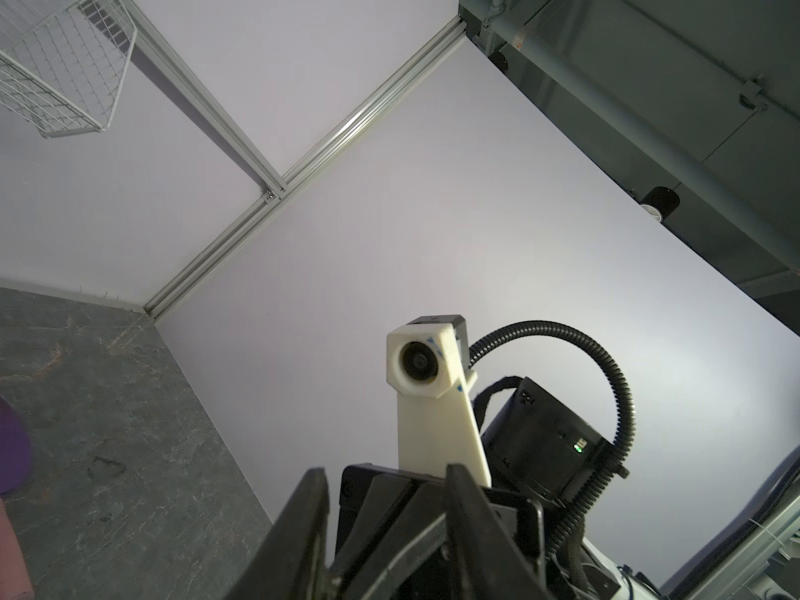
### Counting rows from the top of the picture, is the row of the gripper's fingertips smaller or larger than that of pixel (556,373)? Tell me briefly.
The row number is larger for the gripper's fingertips.

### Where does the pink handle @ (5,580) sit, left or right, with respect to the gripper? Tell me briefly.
From what I can see, left.

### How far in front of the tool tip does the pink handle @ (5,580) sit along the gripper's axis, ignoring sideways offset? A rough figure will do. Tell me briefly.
9 centimeters or so.

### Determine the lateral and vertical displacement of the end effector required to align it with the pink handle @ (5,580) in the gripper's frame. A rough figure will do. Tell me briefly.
The gripper should go 30 centimeters left and 22 centimeters down.

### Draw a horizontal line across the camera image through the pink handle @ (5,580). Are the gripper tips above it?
Yes.

